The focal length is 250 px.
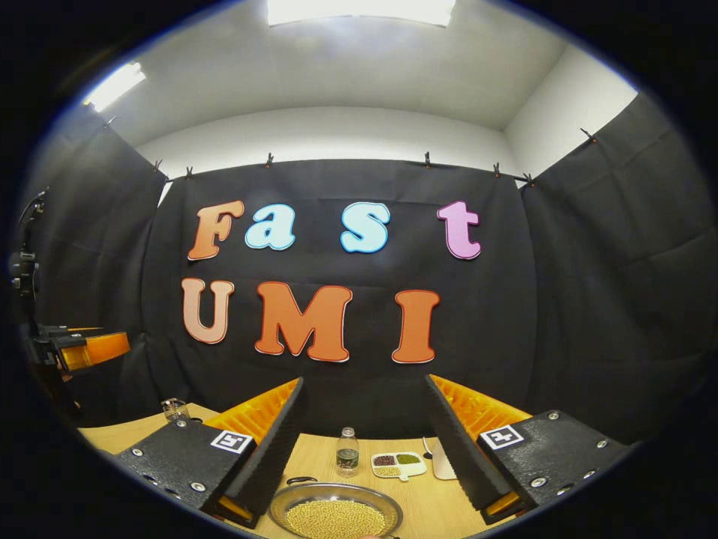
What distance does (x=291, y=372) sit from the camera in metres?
0.785

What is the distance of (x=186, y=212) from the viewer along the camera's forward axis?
945 millimetres

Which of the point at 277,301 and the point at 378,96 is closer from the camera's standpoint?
the point at 277,301

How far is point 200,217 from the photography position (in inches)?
36.02

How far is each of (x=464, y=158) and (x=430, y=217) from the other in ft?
4.027

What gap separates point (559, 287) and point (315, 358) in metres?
0.999

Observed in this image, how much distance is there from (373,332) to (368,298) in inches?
5.56

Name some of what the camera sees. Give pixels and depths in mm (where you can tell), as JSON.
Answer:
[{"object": "small bottle", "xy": [347, 452], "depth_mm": 421}, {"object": "glass", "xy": [174, 409]}, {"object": "pot", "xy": [336, 517]}, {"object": "small dark handle", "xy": [301, 479]}]

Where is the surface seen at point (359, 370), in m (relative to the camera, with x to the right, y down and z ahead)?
(0.001, 0.412, 0.788)

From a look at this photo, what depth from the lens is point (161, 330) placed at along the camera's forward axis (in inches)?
30.23

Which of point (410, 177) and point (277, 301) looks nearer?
point (277, 301)

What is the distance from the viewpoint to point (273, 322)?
0.818 metres

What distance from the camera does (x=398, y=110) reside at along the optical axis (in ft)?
6.035

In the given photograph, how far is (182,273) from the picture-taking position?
2.819 feet

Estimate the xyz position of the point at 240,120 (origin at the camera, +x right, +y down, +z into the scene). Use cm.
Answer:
(-120.3, -172.0, 174.7)

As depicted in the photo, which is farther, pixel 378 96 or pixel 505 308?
pixel 378 96

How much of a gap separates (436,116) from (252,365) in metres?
2.639

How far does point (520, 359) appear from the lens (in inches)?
28.66
